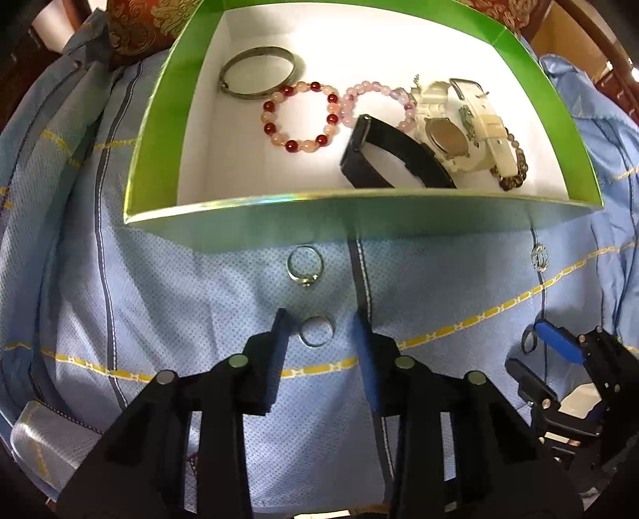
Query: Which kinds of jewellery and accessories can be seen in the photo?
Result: Rings, bracelets, a bangle and watches
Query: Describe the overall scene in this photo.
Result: An open box with green sides and a white interior holds beaded bracelets, a metal bangle, a black band and a pale watch. It rests on blue fabric with yellow and dark stripes, where a few rings are lying. Black gripper jaws reach in from the bottom of the view.
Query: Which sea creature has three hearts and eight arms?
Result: An octopus
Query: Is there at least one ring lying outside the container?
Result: Yes, there are rings lying on the fabric outside it.
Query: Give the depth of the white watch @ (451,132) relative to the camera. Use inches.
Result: 5.3 in
